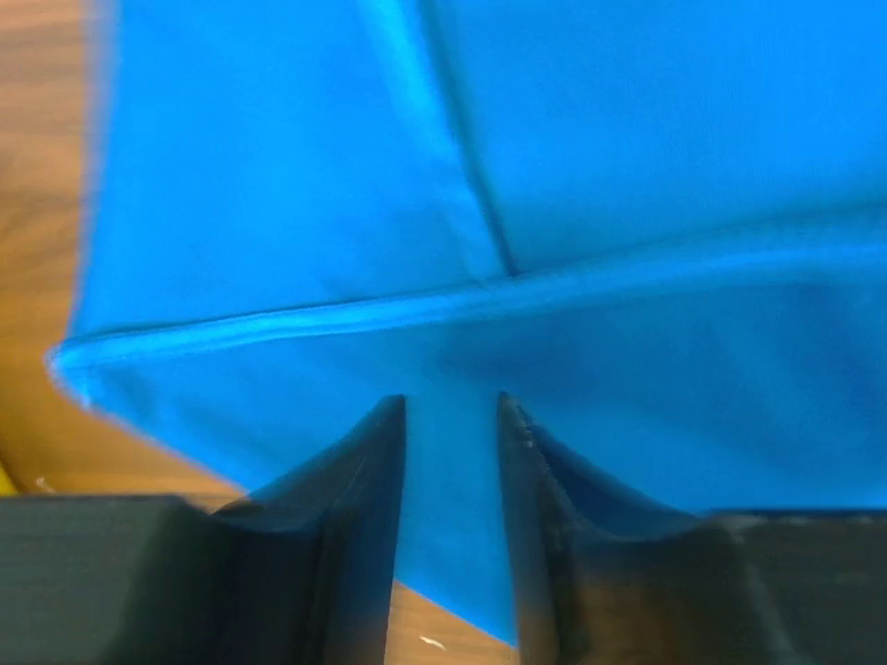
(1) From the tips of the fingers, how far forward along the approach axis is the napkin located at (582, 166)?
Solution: 32 mm.
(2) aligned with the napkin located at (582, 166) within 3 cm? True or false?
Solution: False.
